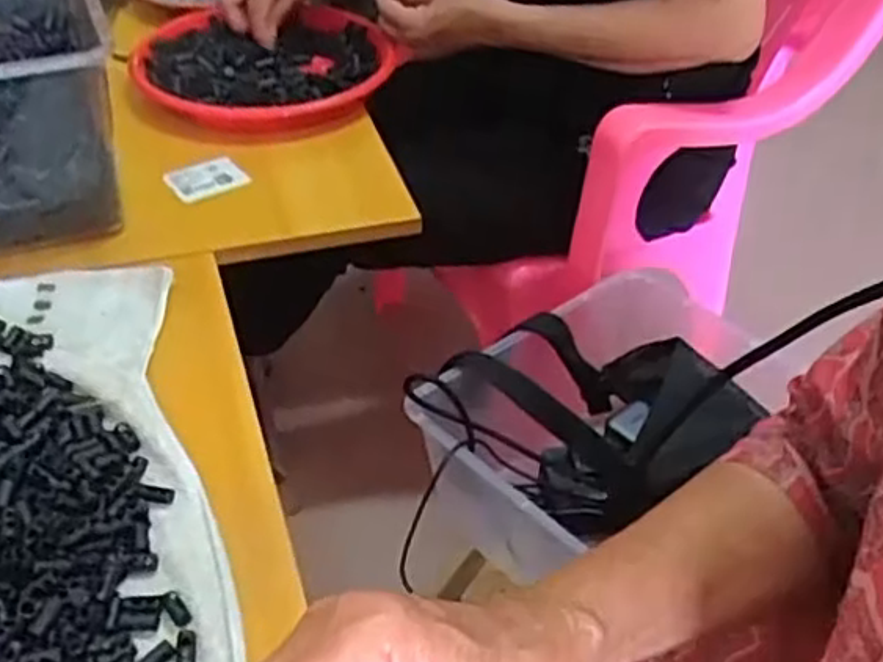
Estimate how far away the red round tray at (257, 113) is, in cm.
93.3
